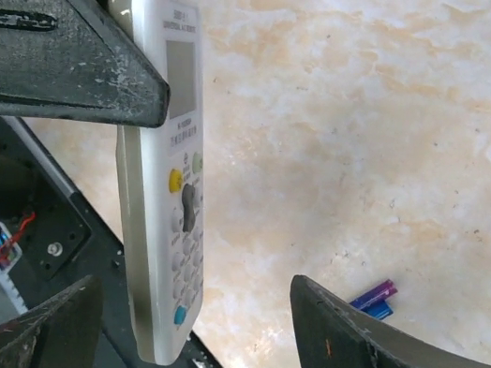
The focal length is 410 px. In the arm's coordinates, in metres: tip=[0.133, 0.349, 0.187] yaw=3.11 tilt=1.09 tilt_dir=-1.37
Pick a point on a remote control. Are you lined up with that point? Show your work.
Remote control: at (158, 154)
Spot straight below the gripper: (196, 283)
Offset right in the image ≈ 0.005 m (measured in the arm's xy plane; from this camera angle, the point appears left of the landing spot)
Offset up in the image ≈ 0.036 m
Image right, in the arm's axes = (cos(yaw), sin(yaw)) = (cos(3.11), sin(3.11)) = (-1.000, 0.032)
Image up, in the arm's axes = (-sin(yaw), cos(yaw)) = (-0.032, -1.000)
Move = offset right × image right + offset up × image up = 0.005 × (-1.000, 0.032) + 0.036 × (-0.032, -1.000) = (-0.006, -0.036) m
New position = tip + move = (0.133, 0.349) + (-0.006, -0.036) = (0.127, 0.313) m
Distance to move = √((-0.006)² + (-0.036)²) = 0.036 m
Lined up (within 0.02 m)? 0.036 ≥ 0.02, so no
